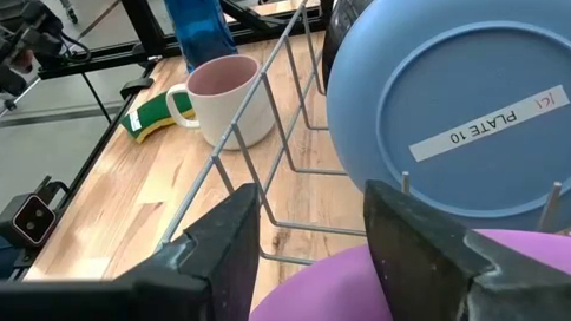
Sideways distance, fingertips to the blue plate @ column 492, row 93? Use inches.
right by 4.2
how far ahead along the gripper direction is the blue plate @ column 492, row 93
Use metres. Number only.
0.109
